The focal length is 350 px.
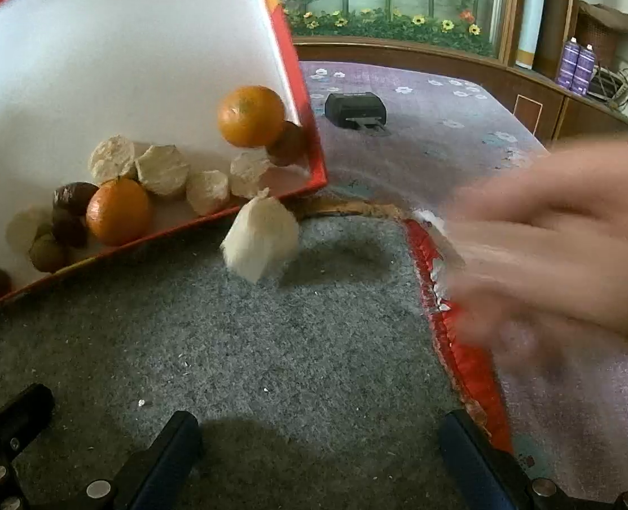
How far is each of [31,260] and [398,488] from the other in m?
0.206

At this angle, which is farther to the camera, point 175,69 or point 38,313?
point 175,69

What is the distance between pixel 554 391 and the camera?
11.1 cm

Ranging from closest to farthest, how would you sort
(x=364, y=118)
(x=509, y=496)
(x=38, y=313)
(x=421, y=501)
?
1. (x=509, y=496)
2. (x=421, y=501)
3. (x=38, y=313)
4. (x=364, y=118)

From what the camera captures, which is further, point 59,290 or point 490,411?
point 59,290

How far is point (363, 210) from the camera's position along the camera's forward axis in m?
0.179

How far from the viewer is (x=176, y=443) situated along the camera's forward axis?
8.2cm

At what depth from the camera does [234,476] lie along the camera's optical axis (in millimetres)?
93

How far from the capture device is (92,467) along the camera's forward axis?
9.1 centimetres

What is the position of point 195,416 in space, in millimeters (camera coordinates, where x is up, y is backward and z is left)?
(-56, -109, 43)

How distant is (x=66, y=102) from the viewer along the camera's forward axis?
0.505ft

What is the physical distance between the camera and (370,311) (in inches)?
5.57

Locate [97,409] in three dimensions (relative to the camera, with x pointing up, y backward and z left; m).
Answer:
(-0.057, -0.109, 0.088)

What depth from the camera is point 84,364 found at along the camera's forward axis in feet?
0.409

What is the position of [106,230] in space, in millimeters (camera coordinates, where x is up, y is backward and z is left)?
(16, -144, 97)

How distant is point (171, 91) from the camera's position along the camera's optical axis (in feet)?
0.563

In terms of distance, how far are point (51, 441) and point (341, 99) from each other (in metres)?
0.327

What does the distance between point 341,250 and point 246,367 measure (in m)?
0.071

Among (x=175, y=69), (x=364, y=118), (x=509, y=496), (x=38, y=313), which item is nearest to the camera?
(x=509, y=496)

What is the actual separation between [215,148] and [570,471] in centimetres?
22.5

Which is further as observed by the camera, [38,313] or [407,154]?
[407,154]

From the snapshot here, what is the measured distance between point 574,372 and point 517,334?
1.34 inches

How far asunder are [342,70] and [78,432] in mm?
553
